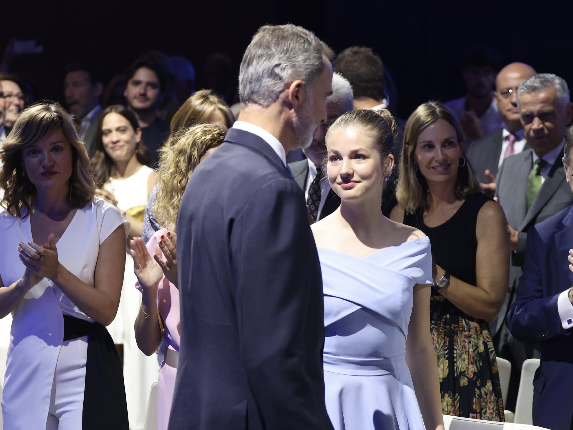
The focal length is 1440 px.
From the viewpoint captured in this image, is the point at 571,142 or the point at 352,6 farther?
the point at 352,6

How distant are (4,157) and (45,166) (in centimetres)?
22

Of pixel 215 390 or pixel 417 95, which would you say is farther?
pixel 417 95

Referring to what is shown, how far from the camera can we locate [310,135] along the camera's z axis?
3.24 metres

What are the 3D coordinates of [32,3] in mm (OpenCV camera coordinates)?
(-2587, -2156, 14687)

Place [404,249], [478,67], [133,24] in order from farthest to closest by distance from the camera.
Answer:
1. [133,24]
2. [478,67]
3. [404,249]

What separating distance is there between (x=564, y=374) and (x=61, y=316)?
1.84m

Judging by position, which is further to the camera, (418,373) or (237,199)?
(418,373)

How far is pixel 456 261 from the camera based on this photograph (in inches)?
232

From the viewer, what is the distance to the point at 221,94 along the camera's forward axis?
42.1ft

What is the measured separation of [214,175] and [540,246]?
9.48 ft

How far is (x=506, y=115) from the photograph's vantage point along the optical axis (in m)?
9.75

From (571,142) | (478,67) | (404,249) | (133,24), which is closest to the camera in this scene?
(404,249)

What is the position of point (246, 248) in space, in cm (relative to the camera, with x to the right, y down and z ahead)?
(-8, 7, 283)

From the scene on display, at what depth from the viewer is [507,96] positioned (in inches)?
388

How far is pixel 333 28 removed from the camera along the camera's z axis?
13.2 metres

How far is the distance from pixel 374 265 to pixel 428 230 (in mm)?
1869

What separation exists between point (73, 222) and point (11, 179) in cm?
34

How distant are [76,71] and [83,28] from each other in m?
2.70

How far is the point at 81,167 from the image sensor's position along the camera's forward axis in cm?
541

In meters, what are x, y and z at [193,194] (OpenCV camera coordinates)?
(-0.20, -0.04, 3.07)

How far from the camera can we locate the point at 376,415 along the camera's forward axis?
4.03m

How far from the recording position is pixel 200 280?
117 inches
